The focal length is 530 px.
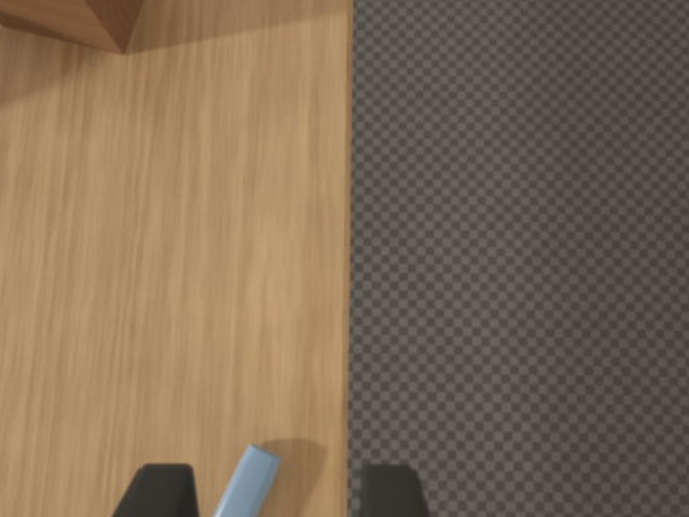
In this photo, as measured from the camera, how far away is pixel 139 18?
185 mm

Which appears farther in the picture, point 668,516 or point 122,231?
point 668,516

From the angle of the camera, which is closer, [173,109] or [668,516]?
[173,109]

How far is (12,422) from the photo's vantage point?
0.159 metres

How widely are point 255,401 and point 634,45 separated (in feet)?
3.098

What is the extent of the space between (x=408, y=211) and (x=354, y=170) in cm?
10.4

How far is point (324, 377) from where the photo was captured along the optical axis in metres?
0.161

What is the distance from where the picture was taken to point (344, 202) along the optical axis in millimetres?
172

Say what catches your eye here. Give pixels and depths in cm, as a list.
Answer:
- plug (234, 516): 14.8 cm

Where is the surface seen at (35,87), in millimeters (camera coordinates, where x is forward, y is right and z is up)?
(181, -104, 58)

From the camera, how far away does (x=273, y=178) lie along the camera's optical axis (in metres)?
0.174

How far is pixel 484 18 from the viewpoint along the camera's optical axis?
2.878ft

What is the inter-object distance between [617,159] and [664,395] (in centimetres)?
35.8

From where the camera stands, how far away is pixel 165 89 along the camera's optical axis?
0.180 m

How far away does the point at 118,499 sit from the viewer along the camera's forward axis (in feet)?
0.508

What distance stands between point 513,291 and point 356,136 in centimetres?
33.6

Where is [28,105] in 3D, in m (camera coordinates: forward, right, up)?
(0.179, -0.106, 0.051)
